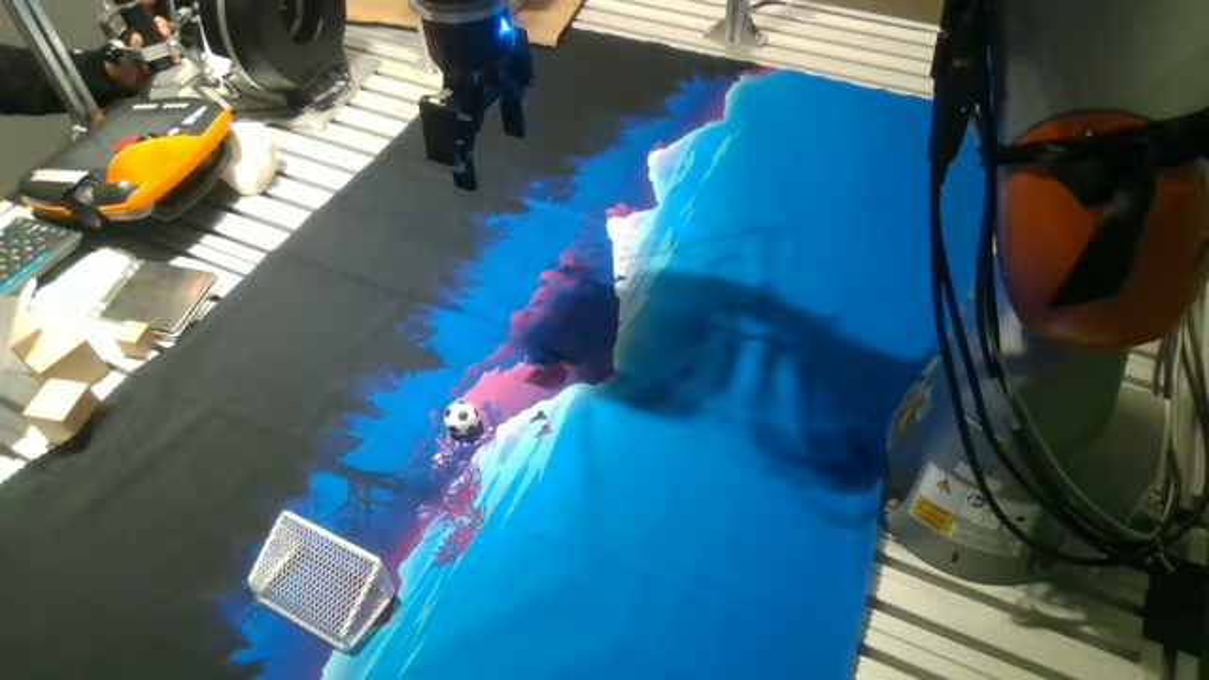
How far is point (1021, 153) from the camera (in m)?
0.483
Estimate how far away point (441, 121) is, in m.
0.725
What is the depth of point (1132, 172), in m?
0.449
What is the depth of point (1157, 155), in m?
0.443
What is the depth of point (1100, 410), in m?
0.636
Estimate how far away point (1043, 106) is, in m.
0.465
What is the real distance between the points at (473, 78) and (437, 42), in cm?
4.5
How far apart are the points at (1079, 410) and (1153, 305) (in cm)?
19.0
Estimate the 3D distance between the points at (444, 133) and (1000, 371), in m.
0.483
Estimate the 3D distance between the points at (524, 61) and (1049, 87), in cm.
48.2
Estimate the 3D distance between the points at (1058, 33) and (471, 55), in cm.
43.9
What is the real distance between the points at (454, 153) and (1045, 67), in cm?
46.5
